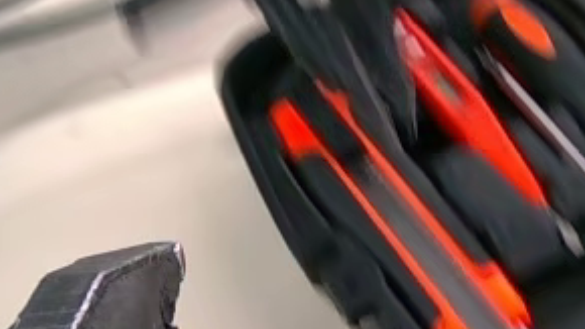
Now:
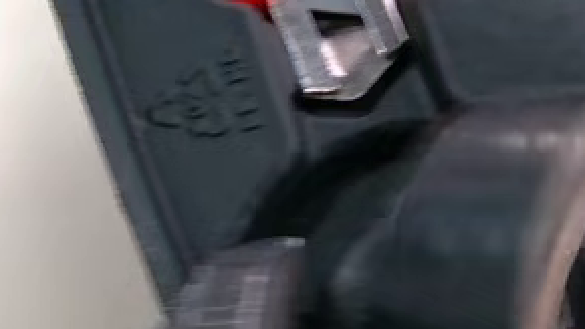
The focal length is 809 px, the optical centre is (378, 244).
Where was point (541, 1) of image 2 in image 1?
out of view
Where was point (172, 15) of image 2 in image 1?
out of view
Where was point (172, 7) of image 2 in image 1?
out of view
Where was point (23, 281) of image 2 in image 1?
out of view
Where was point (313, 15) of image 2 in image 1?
out of view
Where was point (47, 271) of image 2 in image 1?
out of view
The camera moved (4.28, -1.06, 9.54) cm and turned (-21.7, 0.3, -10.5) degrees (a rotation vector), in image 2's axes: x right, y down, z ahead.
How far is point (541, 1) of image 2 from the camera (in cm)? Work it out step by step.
Same point in image 1: out of view, so can't triangulate
Depth ≈ 12.0 cm
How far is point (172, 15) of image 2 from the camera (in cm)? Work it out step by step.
Same point in image 1: out of view, so can't triangulate
Depth ≈ 11.7 cm
